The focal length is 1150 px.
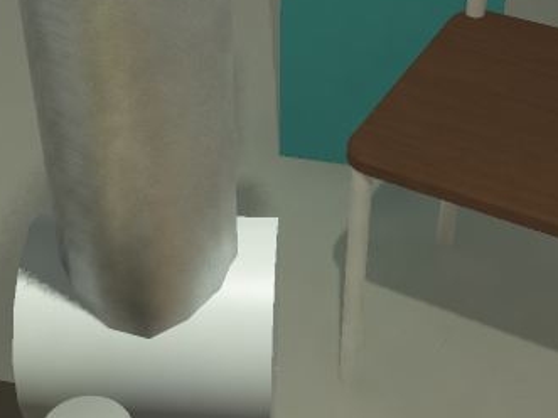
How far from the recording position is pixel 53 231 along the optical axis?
1.441 feet

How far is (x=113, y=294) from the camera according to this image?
16.01 inches

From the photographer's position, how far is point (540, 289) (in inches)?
78.11

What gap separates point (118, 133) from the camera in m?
0.361

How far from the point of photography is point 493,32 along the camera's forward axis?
5.690 ft

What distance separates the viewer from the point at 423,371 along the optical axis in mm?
1840
